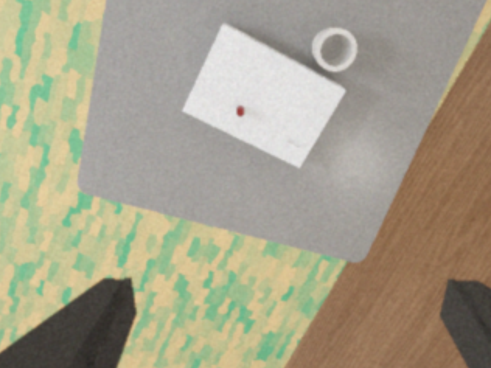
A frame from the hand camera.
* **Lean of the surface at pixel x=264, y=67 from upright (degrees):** 90 degrees
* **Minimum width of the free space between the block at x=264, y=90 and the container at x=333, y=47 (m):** 0.009 m
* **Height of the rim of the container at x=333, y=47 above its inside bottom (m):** 0.037 m
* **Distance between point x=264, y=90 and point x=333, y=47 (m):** 0.094 m
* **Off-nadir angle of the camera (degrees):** 24 degrees
